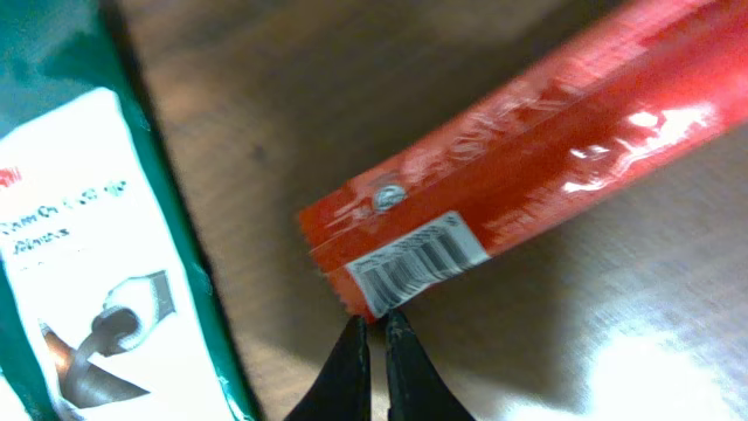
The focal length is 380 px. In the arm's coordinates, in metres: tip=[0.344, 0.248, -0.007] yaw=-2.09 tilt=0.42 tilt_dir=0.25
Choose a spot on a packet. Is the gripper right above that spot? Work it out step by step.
Packet: at (635, 94)
Going straight down, the gripper lands at: (375, 339)
Gap right in the picture ≈ 0.051 m
Gap up in the picture ≈ 0.058 m
Picture right, in the arm's axes = (cos(yaw), sin(yaw)) = (cos(-2.09), sin(-2.09)) = (-0.496, -0.868)
Picture up, in the arm's axes = (-sin(yaw), cos(yaw)) = (0.868, -0.496)
Move = gap right · picture right + gap up · picture up = 0.051 · (-0.496, -0.868) + 0.058 · (0.868, -0.496) = (0.025, -0.073) m
Goal = tip + move = (0.344, 0.248) + (0.025, -0.073) = (0.369, 0.175) m
Distance to move = √(0.025² + (-0.073)²) = 0.077 m
Lined up (within 0.02 m)? 0.077 ≥ 0.02, so no
